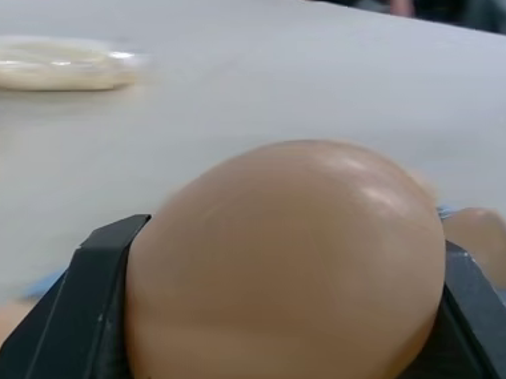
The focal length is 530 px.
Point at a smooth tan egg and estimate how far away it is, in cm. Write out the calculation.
Position in the image: (286, 277)
Edges: (127, 291), (441, 291)
Size in the image = 441 − 127 = 314 px
True size ≈ 4.3 cm
Distance from the camera = focal length × true size / size in the image = 530 × 4.3 / 314 = 7.3 cm
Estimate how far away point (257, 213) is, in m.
0.070
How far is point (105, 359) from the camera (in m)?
0.064
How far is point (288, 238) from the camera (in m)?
0.068
